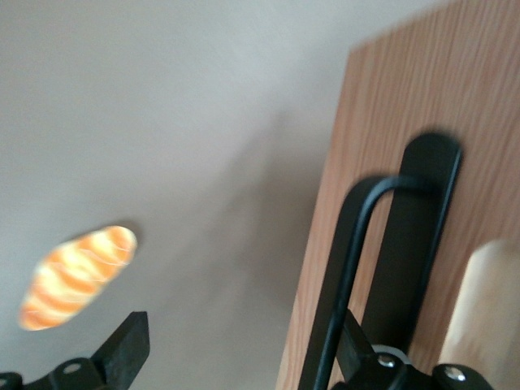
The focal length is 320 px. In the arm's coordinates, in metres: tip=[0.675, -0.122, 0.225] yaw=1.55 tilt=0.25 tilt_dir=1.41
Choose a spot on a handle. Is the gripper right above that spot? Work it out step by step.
Handle: pixel (349, 269)
Spot straight below the gripper: (204, 208)
Gap right in the picture ≈ 0.030 m
Gap up in the picture ≈ 0.037 m, ignoring height (the point only appears below the landing spot because of the viewpoint)
Picture right, in the arm's axes = (cos(yaw), sin(yaw)) = (cos(1.55), sin(1.55)) = (0.021, 1.000)
Picture up, in the arm's axes = (-sin(yaw), cos(yaw)) = (-1.000, 0.021)
Move = gap right × picture right + gap up × picture up = 0.030 × (0.021, 1.000) + 0.037 × (-1.000, 0.021) = (-0.036, 0.031) m
New position = tip + move = (0.675, -0.122) + (-0.036, 0.031) = (0.639, -0.091) m
Length of the move = √((-0.036)² + 0.031²) = 0.048 m
Lined up (within 0.02 m)? 0.048 ≥ 0.02, so no
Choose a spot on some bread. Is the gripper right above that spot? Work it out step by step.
Bread: pixel (77, 277)
Spot straight below the gripper: (204, 208)
Gap right in the picture ≈ -0.135 m
Gap up in the picture ≈ -0.058 m
Picture right, in the arm's axes = (cos(yaw), sin(yaw)) = (cos(1.55), sin(1.55)) = (0.021, 1.000)
Picture up, in the arm's axes = (-sin(yaw), cos(yaw)) = (-1.000, 0.021)
Move = gap right × picture right + gap up × picture up = -0.135 × (0.021, 1.000) + (-0.058) × (-1.000, 0.021) = (0.055, -0.136) m
New position = tip + move = (0.675, -0.122) + (0.055, -0.136) = (0.730, -0.258) m
Length of the move = √(0.055² + (-0.136)²) = 0.147 m
Lined up (within 0.02 m)? 0.147 ≥ 0.02, so no
